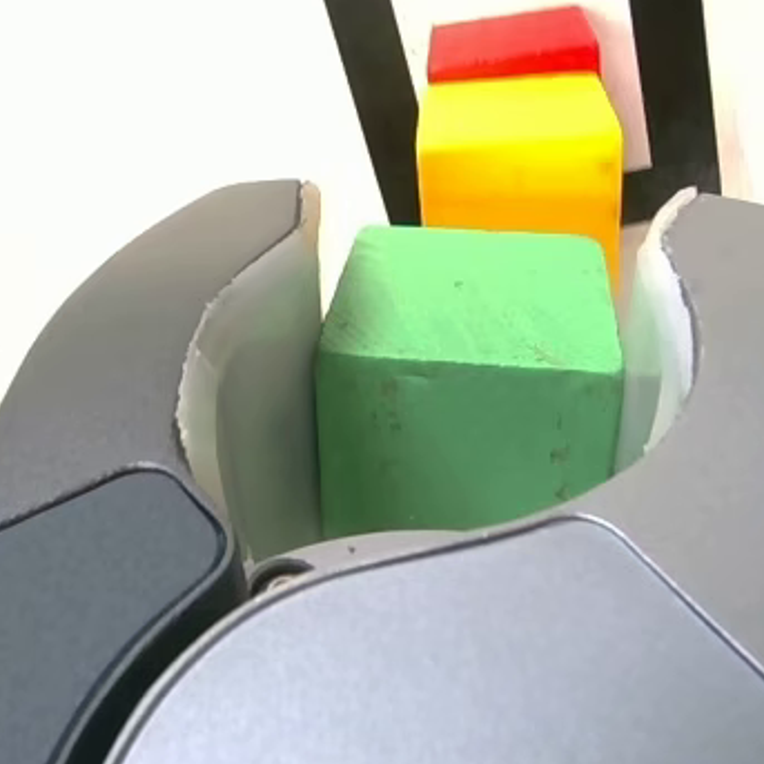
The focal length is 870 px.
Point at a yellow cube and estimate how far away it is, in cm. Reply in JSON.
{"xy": [515, 157], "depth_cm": 17.6}
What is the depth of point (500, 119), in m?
0.184
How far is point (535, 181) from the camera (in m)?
0.178
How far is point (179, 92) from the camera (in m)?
0.263
